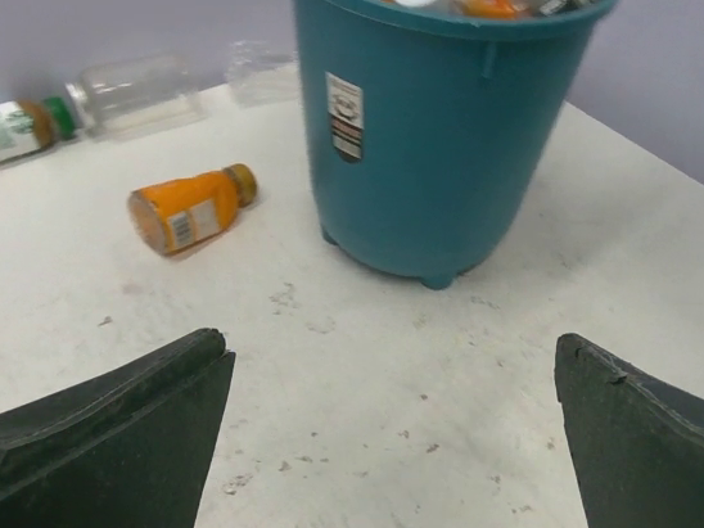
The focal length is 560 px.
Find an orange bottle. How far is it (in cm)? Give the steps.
Location: (181, 208)
Endpoints: (136, 227), (255, 188)
Size in the image = √((255 − 136)² + (227 − 188)²) = 125 px
Physical size ≈ 12.0 cm
Distance from the camera = focal length × physical size ÷ size in the image = 560 × 12.0 ÷ 125 = 53.8 cm
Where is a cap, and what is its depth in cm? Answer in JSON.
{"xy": [53, 104], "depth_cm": 59.5}
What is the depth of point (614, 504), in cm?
10.5
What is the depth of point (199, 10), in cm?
65.9
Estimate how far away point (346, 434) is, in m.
0.434
